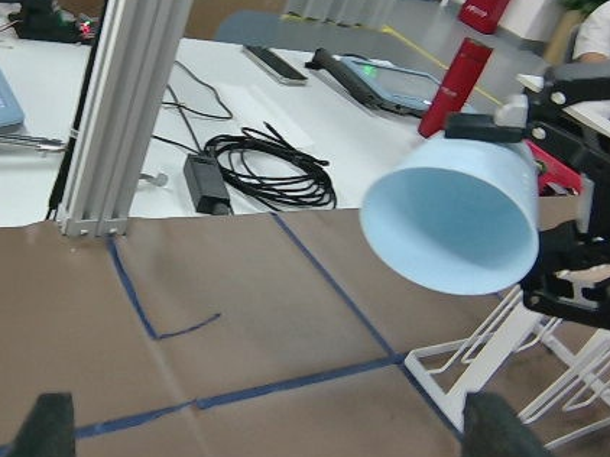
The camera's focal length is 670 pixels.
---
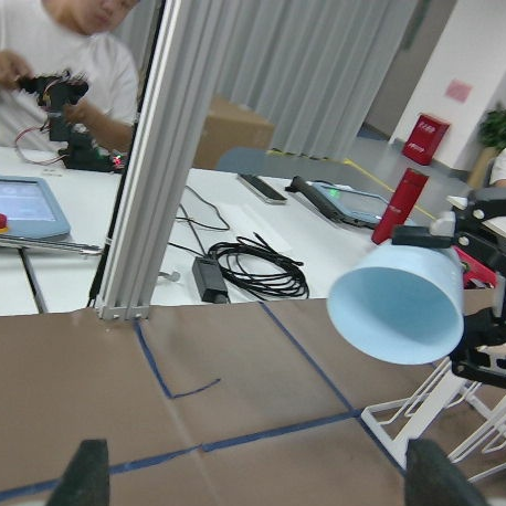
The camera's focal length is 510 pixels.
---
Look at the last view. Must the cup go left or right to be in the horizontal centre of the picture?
Left.

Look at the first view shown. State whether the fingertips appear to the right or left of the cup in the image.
Left.

